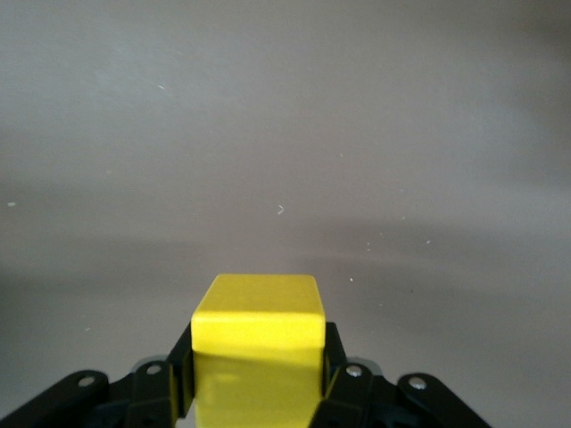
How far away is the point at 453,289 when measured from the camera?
1.138 ft

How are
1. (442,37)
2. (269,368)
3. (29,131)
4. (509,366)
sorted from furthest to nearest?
(509,366)
(29,131)
(442,37)
(269,368)

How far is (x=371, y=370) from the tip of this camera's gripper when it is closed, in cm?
6.3

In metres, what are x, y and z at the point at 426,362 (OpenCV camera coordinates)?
(0.147, 0.156, 0.364)

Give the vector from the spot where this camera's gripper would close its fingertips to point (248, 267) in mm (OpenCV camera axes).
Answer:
(-28, -8, 182)

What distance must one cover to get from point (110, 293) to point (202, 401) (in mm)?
274

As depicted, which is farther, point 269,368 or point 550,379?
point 550,379

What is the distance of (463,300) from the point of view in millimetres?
349

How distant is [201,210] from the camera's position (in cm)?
33.5

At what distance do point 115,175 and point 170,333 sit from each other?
6.79 inches

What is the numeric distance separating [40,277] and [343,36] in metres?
0.379

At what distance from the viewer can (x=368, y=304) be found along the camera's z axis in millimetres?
352

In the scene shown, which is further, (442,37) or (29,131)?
(29,131)

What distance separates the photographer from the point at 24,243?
1.132 feet

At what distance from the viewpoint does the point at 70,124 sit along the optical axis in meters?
0.320

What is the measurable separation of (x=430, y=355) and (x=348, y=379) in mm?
300

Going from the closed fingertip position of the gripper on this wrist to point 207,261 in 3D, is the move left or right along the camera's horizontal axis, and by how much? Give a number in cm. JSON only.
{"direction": "left", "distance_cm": 7.0}

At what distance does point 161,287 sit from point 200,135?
0.159 m

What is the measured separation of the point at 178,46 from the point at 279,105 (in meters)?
0.103

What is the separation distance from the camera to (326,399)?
0.094 m

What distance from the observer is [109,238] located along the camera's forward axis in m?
0.342

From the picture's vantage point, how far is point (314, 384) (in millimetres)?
128

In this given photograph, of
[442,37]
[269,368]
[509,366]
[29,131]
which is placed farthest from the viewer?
[509,366]

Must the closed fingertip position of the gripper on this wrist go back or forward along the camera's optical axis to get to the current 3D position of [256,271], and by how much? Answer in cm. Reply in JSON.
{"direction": "forward", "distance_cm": 18.3}

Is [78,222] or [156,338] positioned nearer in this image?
[78,222]

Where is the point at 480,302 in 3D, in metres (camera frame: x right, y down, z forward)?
(0.196, 0.089, 0.349)

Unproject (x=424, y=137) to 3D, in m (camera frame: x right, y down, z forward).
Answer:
(0.126, -0.072, 0.317)
